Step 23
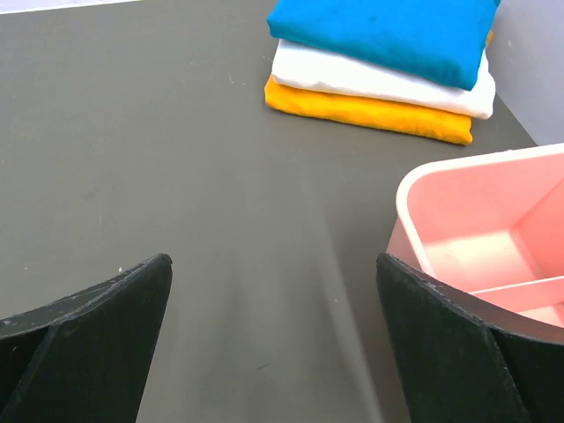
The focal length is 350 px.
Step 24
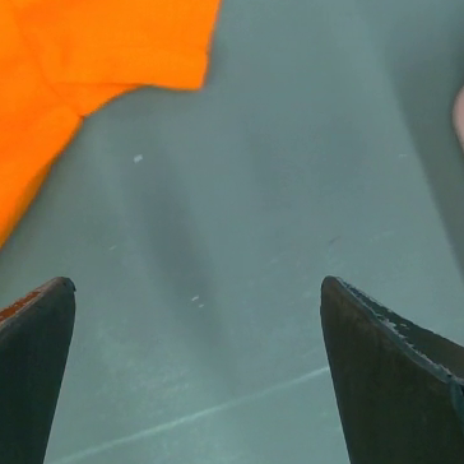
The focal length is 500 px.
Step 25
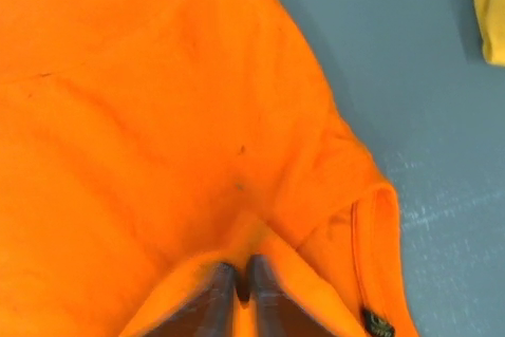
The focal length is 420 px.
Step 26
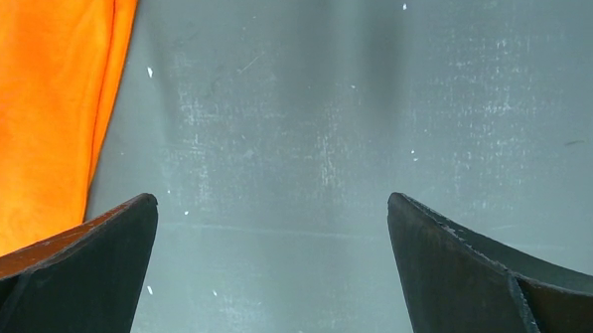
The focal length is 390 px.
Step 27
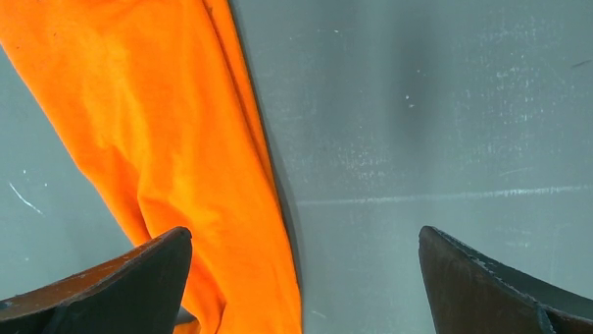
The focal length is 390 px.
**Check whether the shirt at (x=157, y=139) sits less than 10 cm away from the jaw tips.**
No

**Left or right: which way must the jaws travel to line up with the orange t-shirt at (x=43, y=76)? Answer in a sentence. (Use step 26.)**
To center on the orange t-shirt at (x=43, y=76), the arm must translate left.

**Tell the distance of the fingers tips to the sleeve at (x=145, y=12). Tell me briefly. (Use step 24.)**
The sleeve at (x=145, y=12) lies roughly 19.3 cm from the fingertips.

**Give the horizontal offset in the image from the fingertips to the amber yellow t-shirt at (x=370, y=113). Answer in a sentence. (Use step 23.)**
The arm's lateral step to align the jaws with the amber yellow t-shirt at (x=370, y=113) is 8.0 cm to the right.

